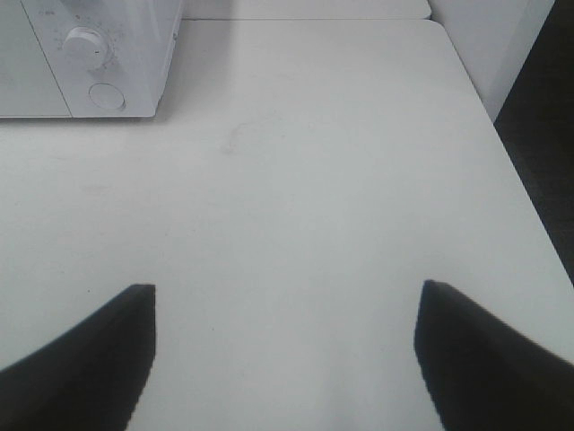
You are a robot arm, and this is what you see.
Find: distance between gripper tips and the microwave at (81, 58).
0.404 meters
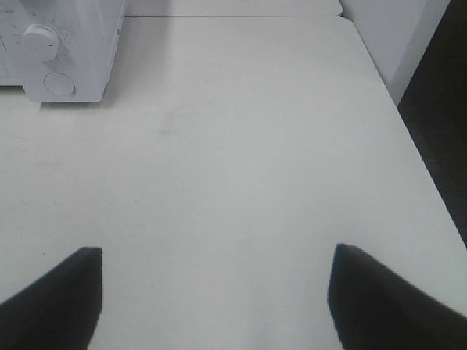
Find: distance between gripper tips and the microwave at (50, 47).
0.396 meters
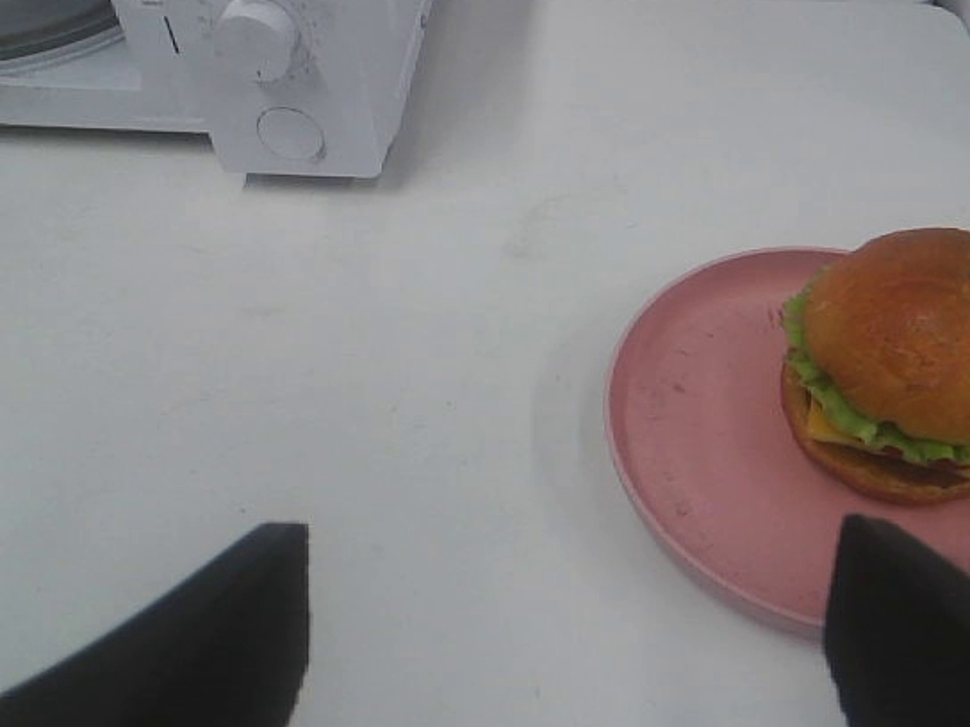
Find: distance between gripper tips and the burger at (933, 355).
0.254 meters
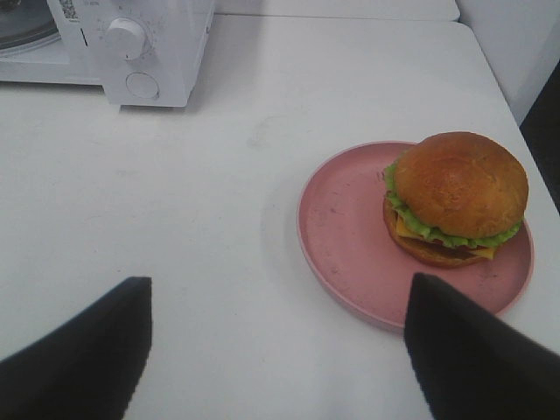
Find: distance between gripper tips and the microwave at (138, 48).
0.391 meters
